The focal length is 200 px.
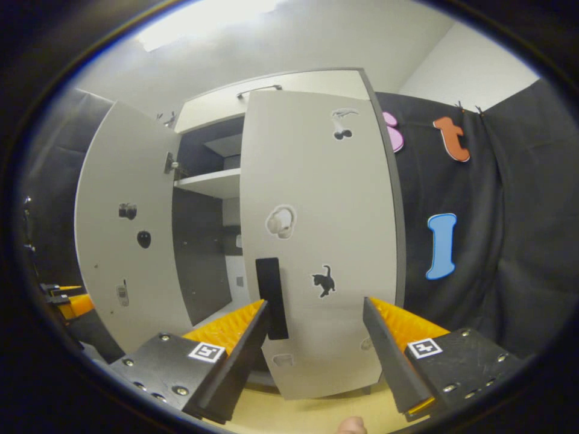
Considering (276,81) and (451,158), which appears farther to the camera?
(451,158)

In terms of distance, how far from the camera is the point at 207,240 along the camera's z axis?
22.05 inches

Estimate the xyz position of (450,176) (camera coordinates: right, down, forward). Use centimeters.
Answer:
(66.6, -20.4, 58.8)

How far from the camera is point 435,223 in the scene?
23.77 inches

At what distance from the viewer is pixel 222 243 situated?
63.4 cm

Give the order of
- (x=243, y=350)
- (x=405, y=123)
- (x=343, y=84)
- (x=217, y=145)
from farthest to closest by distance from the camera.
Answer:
(x=405, y=123) → (x=217, y=145) → (x=343, y=84) → (x=243, y=350)

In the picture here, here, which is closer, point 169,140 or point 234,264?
point 169,140

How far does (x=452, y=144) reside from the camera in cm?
58.6

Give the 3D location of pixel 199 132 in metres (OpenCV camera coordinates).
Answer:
(-0.255, -0.263, 0.448)

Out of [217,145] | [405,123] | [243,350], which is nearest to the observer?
[243,350]

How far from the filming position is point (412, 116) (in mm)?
644

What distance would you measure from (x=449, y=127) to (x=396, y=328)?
1.028 metres

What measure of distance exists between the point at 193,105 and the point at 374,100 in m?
0.503

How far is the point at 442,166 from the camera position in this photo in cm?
59.8

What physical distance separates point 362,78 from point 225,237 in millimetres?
695

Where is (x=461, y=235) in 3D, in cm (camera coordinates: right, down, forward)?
(71.0, 8.7, 56.4)

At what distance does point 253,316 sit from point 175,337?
6.2 cm

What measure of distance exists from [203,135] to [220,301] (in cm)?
58.1

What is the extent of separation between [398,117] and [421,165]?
283 mm

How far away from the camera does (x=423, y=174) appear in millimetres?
622

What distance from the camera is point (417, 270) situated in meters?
0.618

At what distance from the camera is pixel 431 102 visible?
62.3 cm
